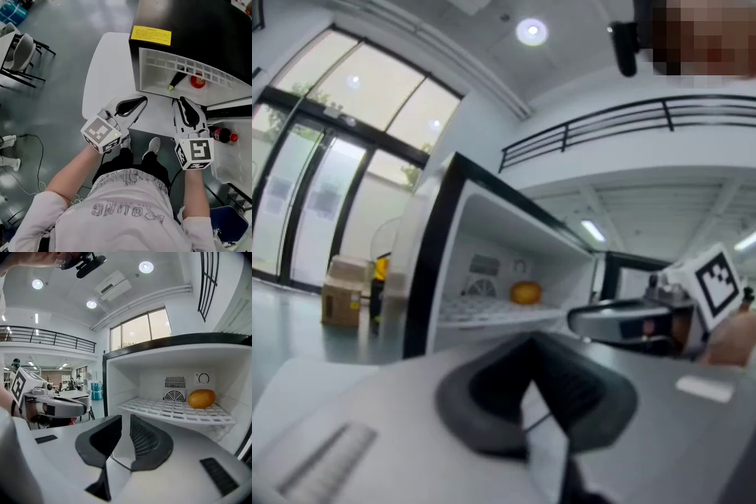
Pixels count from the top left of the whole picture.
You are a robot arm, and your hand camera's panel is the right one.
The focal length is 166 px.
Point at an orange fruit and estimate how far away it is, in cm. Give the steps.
Position in the image: (525, 291)
Edges: (510, 293), (541, 293)
Size in pixels = 541 − 510 = 31 px
True size ≈ 8.0 cm
Distance from the camera = focal length × true size ÷ size in pixels = 166 × 8.0 ÷ 31 = 42.8 cm
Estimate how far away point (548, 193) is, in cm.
295.2
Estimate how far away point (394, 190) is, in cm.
226.7
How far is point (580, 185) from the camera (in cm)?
204.1
